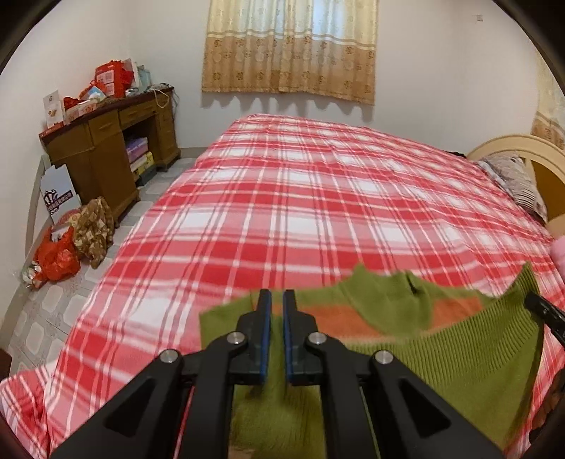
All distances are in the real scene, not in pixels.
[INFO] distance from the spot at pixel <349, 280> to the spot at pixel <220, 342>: 8.2 inches
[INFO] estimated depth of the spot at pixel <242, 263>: 10.3 inches
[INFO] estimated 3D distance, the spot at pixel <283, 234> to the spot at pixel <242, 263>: 3.1 inches
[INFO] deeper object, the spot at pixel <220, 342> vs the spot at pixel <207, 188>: the spot at pixel <207, 188>
